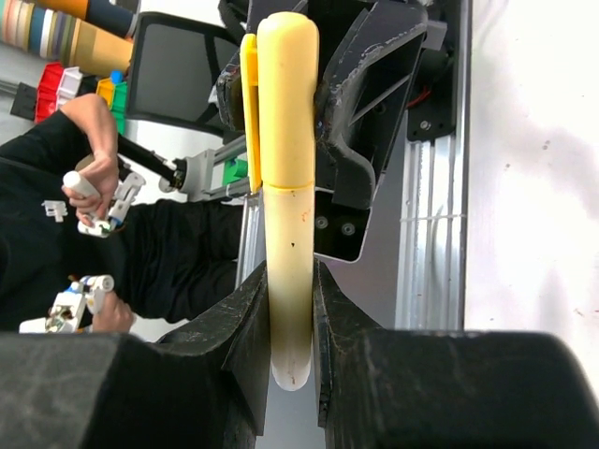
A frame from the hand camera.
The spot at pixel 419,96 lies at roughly 0.490m from the camera.
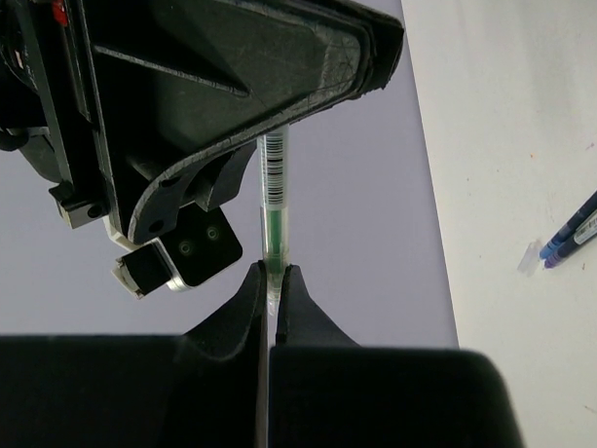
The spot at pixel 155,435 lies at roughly 0.032m from the camera.
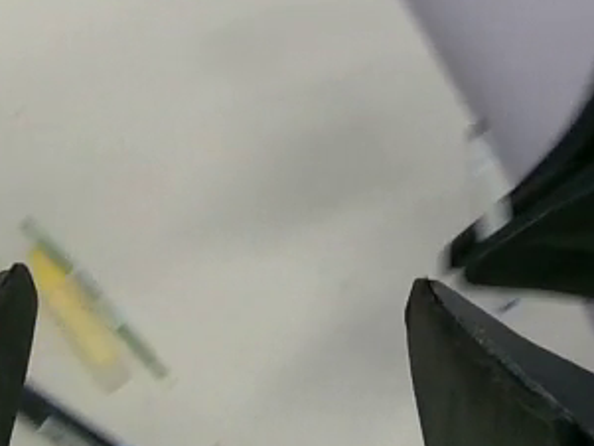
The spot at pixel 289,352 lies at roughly 0.587m from the camera.
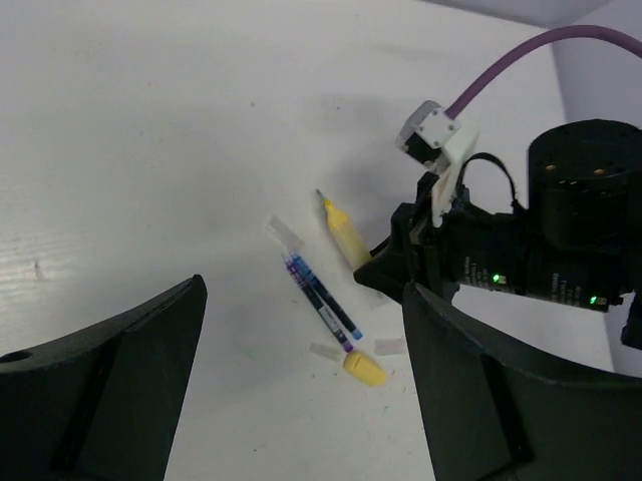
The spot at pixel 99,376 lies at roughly 0.079m from the camera.
